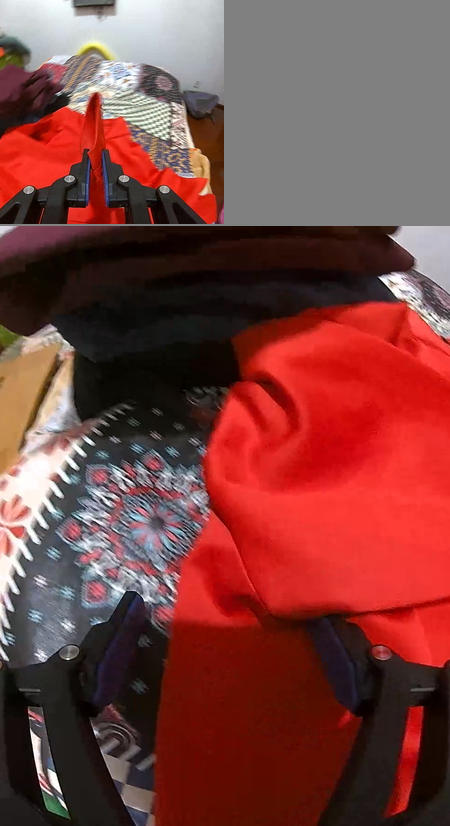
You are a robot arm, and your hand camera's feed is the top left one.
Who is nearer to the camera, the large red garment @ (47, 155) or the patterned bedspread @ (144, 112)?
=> I'd say the large red garment.
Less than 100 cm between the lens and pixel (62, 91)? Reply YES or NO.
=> YES.
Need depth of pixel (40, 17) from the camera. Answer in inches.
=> That's 37.1 in.
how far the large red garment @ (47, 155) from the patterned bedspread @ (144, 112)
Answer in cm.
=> That's roughly 36.5 cm.
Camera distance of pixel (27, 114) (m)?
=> That's 0.266 m.
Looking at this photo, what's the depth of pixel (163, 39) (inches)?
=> Estimated at 41.3 in.
